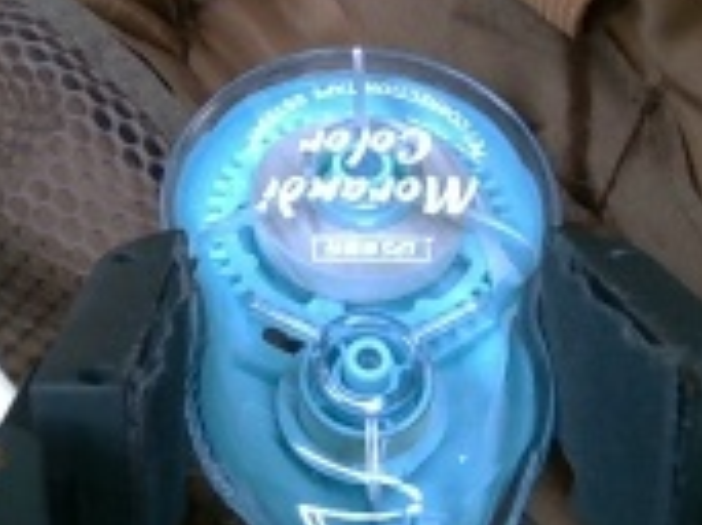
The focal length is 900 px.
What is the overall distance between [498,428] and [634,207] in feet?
0.198

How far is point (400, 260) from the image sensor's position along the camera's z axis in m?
0.094

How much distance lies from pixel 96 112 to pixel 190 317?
0.060m

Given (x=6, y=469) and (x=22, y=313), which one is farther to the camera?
(x=22, y=313)

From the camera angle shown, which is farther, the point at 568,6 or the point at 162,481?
the point at 568,6

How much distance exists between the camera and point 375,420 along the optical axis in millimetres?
87

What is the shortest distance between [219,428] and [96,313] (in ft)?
0.062

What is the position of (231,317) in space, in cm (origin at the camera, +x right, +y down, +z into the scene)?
(-1.3, 0.6, 9.4)

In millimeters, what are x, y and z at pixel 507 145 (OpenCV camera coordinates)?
(17, -13, 99)

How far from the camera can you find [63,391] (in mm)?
68

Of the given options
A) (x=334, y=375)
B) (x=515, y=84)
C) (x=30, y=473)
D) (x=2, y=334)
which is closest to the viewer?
(x=30, y=473)

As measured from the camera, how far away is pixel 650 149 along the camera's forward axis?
0.417ft

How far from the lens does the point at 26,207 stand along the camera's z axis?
0.131 m

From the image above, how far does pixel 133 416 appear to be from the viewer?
2.71 inches

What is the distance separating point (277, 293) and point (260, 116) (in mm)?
21

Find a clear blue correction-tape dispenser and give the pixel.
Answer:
(363, 399)

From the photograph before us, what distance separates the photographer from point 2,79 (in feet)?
0.460

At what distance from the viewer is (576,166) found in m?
0.145
